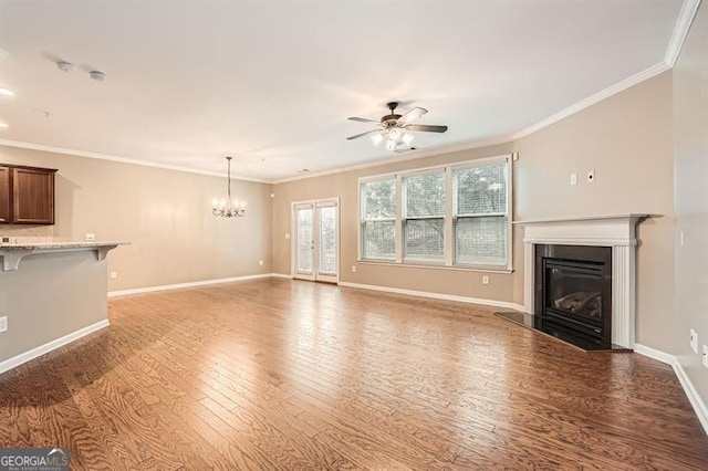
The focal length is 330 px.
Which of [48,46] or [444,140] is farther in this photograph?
[444,140]

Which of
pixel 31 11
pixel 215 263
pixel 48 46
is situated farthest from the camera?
pixel 215 263

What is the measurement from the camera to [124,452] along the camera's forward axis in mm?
1790

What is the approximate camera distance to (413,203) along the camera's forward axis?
6.46 metres

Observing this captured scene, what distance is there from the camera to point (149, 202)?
680cm

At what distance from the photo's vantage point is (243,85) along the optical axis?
3363 millimetres

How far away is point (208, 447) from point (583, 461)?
2.05 metres

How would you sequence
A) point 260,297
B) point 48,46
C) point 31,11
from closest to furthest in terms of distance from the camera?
point 31,11 → point 48,46 → point 260,297

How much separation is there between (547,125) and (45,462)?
228 inches

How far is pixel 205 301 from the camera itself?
5.84m

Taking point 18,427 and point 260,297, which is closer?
point 18,427

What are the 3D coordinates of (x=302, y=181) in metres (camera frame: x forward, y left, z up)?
(8.52, 1.35, 1.41)

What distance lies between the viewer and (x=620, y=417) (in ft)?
7.07

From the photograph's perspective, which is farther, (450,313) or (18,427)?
(450,313)

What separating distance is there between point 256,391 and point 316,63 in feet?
9.24

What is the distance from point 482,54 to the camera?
280 cm

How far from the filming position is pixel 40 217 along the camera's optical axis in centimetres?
531

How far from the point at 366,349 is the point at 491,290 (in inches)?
115

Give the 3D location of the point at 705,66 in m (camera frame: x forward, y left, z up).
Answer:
(2.10, -2.26, 1.09)

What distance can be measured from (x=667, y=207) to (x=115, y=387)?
509cm

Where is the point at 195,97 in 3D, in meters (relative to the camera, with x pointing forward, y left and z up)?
(3.64, 1.78, 1.54)

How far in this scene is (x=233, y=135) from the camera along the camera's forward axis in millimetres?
5055

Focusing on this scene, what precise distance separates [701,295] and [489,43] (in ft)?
7.63
